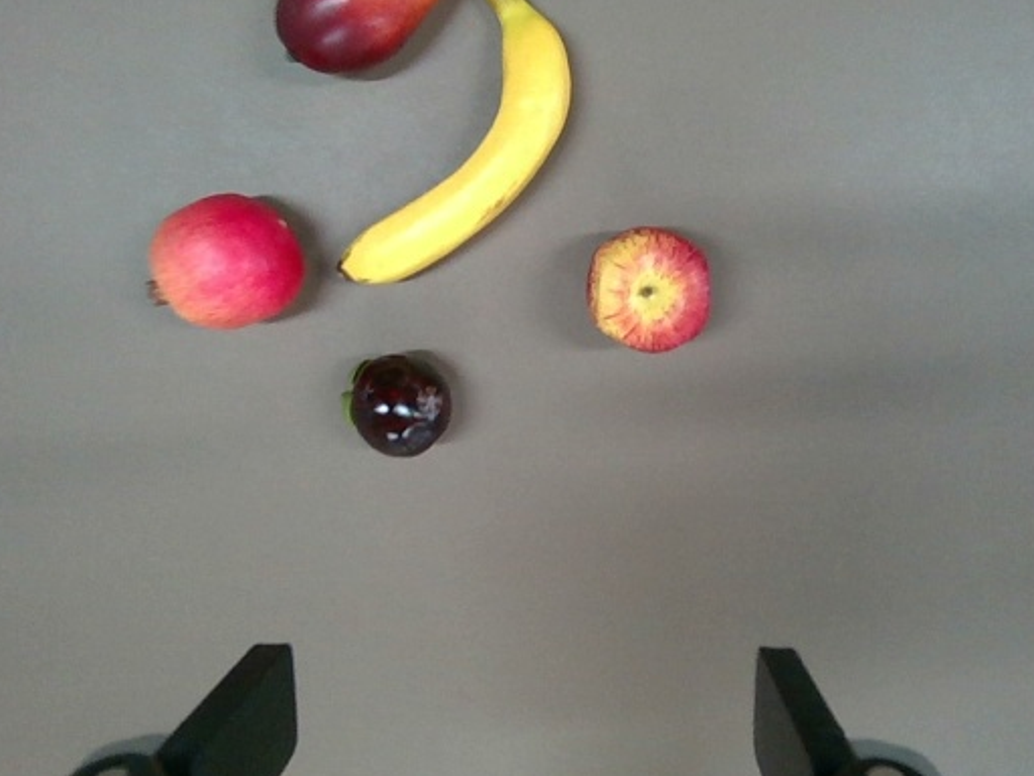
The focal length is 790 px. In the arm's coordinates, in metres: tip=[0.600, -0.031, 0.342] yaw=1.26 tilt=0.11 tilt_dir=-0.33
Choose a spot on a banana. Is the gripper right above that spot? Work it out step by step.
Banana: pixel (431, 227)
Where the gripper would land: (558, 384)
Offset right in the picture: about -0.069 m
Offset up in the picture: about 0.100 m
Picture right, in the arm's axes = (cos(yaw), sin(yaw)) = (cos(1.26), sin(1.26)) = (0.306, 0.952)
Picture up, in the arm's axes = (-sin(yaw), cos(yaw)) = (-0.952, 0.306)
Move = offset right * picture right + offset up * picture up = -0.069 * (0.306, 0.952) + 0.100 * (-0.952, 0.306) = (-0.116, -0.035) m
Target = tip + move = (0.600, -0.031) + (-0.116, -0.035) = (0.484, -0.066) m
Distance to move = sqrt((-0.116)^2 + (-0.035)^2) = 0.121 m
Lined up (within 0.02 m)? 0.121 >= 0.02, so no
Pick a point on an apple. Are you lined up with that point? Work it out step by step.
Apple: pixel (651, 277)
Where the gripper would land: (558, 384)
Offset right in the picture: about 0.053 m
Offset up in the picture: about 0.071 m
Picture right, in the arm's axes = (cos(yaw), sin(yaw)) = (cos(1.26), sin(1.26)) = (0.306, 0.952)
Picture up, in the arm's axes = (-sin(yaw), cos(yaw)) = (-0.952, 0.306)
Move = offset right * picture right + offset up * picture up = 0.053 * (0.306, 0.952) + 0.071 * (-0.952, 0.306) = (-0.051, 0.072) m
Target = tip + move = (0.600, -0.031) + (-0.051, 0.072) = (0.549, 0.041) m
Distance to move = sqrt((-0.051)^2 + 0.072^2) = 0.088 m
Lined up (within 0.02 m)? 0.088 >= 0.02, so no
